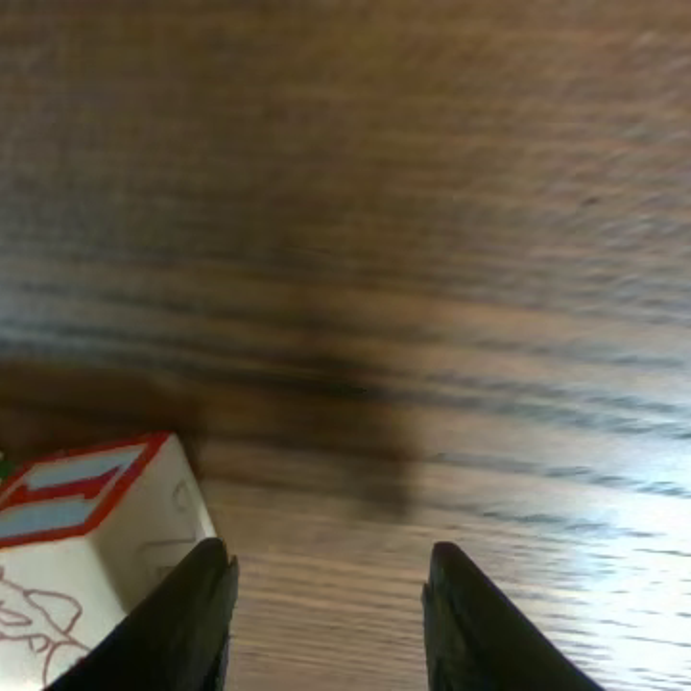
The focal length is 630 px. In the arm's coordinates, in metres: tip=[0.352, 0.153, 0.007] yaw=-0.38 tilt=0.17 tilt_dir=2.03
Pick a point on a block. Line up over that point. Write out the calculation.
Block: pixel (71, 540)
Where the gripper would land: (335, 514)
Gap right in the picture ≈ -0.032 m
Gap up in the picture ≈ 0.011 m (as if seen from straight overhead; perspective puts the point's pixel below the landing spot)
Picture right, in the arm's axes = (cos(yaw), sin(yaw)) = (cos(-0.38), sin(-0.38)) = (0.929, -0.371)
Picture up, in the arm's axes = (-sin(yaw), cos(yaw)) = (0.371, 0.929)
Move = gap right × picture right + gap up × picture up = -0.032 × (0.929, -0.371) + 0.011 × (0.371, 0.929) = (-0.026, 0.022) m
Goal = tip + move = (0.352, 0.153) + (-0.026, 0.022) = (0.326, 0.175) m
Distance to move = √((-0.026)² + 0.022²) = 0.034 m
Lined up before the move (within 0.02 m)? 0.034 ≥ 0.02, so no
